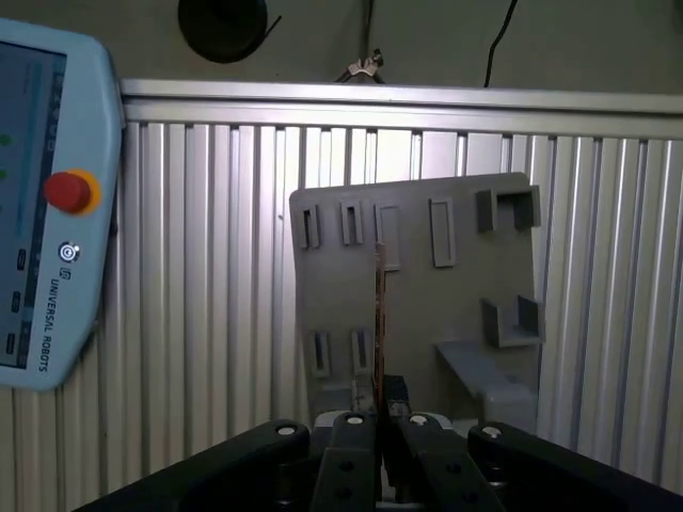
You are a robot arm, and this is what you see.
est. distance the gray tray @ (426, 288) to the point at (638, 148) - 22.4cm.
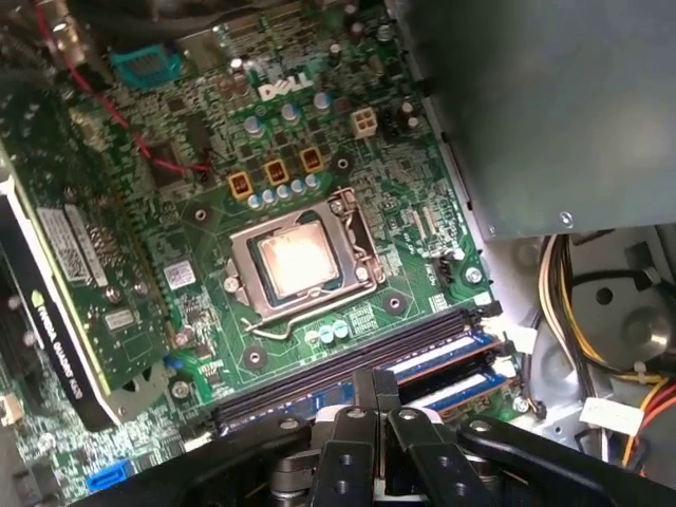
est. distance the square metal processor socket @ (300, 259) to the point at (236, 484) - 12.1cm.
